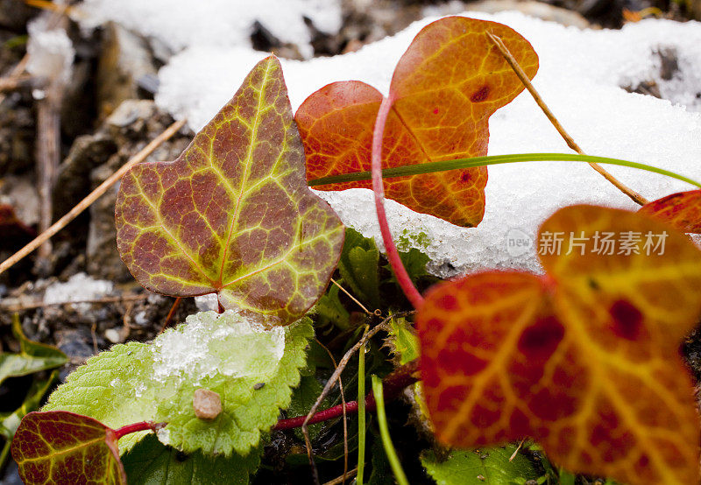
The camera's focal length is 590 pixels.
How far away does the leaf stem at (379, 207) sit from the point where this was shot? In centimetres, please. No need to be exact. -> Roughly 10 centimetres from the viewpoint.
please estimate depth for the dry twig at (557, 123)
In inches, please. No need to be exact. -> The camera is 5 inches from the dry twig at (557, 123).
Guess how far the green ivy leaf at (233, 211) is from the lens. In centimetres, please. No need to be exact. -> About 11 centimetres.
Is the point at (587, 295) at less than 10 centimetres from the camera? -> Yes
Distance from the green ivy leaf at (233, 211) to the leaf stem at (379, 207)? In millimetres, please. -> roughly 30 millimetres
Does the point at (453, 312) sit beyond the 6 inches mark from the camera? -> No
